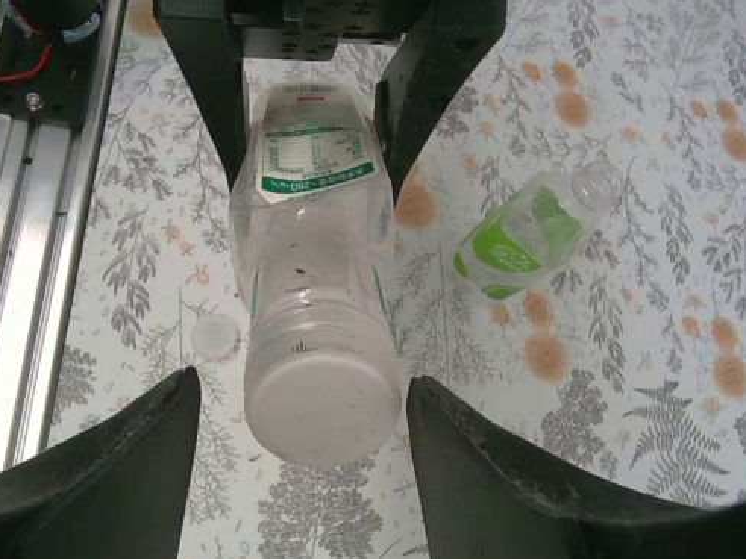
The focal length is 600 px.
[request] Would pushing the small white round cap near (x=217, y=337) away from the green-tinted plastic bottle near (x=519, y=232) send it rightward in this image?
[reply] no
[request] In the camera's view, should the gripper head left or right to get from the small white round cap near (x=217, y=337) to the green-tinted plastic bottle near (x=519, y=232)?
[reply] right
